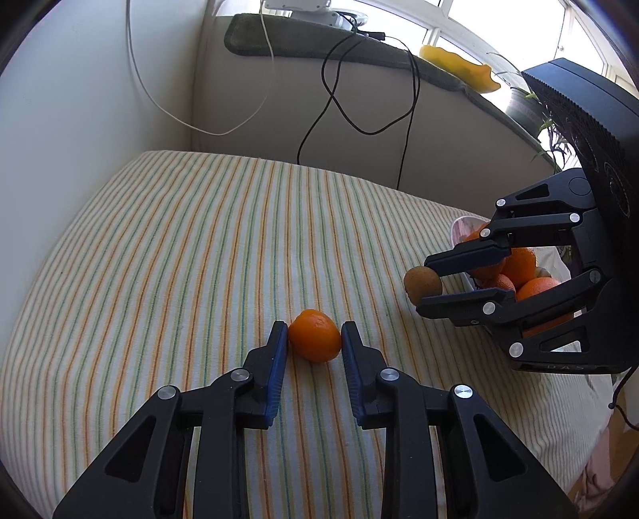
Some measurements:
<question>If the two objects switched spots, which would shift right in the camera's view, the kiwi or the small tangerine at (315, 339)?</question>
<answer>The small tangerine</answer>
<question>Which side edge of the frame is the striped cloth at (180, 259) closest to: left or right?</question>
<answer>Left</answer>
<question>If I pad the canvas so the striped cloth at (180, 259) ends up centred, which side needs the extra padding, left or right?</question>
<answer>Left</answer>
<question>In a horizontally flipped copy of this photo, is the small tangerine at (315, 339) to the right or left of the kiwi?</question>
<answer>Right</answer>
